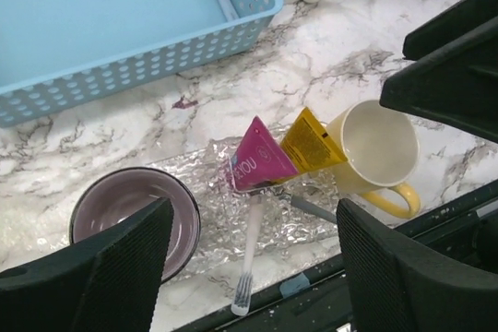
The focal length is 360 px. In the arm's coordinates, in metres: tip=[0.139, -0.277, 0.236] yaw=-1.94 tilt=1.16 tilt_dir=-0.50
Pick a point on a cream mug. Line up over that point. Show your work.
Cream mug: pixel (376, 137)
Where the gripper would land: (197, 238)
Offset right in the picture ~ 0.168 m
Offset up in the picture ~ 0.099 m
Picture right, in the arm's axes = (cos(yaw), sin(yaw)) = (cos(-1.94), sin(-1.94)) = (-0.361, -0.933)
Picture up, in the arm's axes = (-sin(yaw), cos(yaw)) = (0.933, -0.361)
Move = offset right * picture right + offset up * picture up = 0.168 * (-0.361, -0.933) + 0.099 * (0.933, -0.361) = (0.032, -0.192) m
Goal = tip + move = (0.139, -0.277) + (0.032, -0.192) = (0.171, -0.469) m
Distance to move = sqrt(0.032**2 + (-0.192)**2) = 0.195 m
Already lined up (within 0.02 m)? 0.195 >= 0.02, so no
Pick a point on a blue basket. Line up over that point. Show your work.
Blue basket: pixel (84, 18)
Where the gripper would land: (197, 238)
Offset right in the picture ~ -0.129 m
Offset up in the picture ~ 0.220 m
Picture right, in the arm's axes = (cos(yaw), sin(yaw)) = (cos(-1.94), sin(-1.94)) = (-0.361, -0.933)
Picture up, in the arm's axes = (-sin(yaw), cos(yaw)) = (0.933, -0.361)
Move = offset right * picture right + offset up * picture up = -0.129 * (-0.361, -0.933) + 0.220 * (0.933, -0.361) = (0.252, 0.041) m
Goal = tip + move = (0.139, -0.277) + (0.252, 0.041) = (0.391, -0.236) m
Distance to move = sqrt(0.252**2 + 0.041**2) = 0.255 m
Already lined up (within 0.02 m)? 0.255 >= 0.02, so no
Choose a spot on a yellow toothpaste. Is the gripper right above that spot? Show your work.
Yellow toothpaste: pixel (307, 143)
Where the gripper would land: (197, 238)
Offset right in the picture ~ 0.063 m
Offset up in the picture ~ 0.062 m
Picture right, in the arm's axes = (cos(yaw), sin(yaw)) = (cos(-1.94), sin(-1.94)) = (-0.361, -0.933)
Picture up, in the arm's axes = (-sin(yaw), cos(yaw)) = (0.933, -0.361)
Move = offset right * picture right + offset up * picture up = 0.063 * (-0.361, -0.933) + 0.062 * (0.933, -0.361) = (0.035, -0.081) m
Goal = tip + move = (0.139, -0.277) + (0.035, -0.081) = (0.174, -0.358) m
Distance to move = sqrt(0.035**2 + (-0.081)**2) = 0.088 m
Lined up (within 0.02 m)? 0.088 >= 0.02, so no
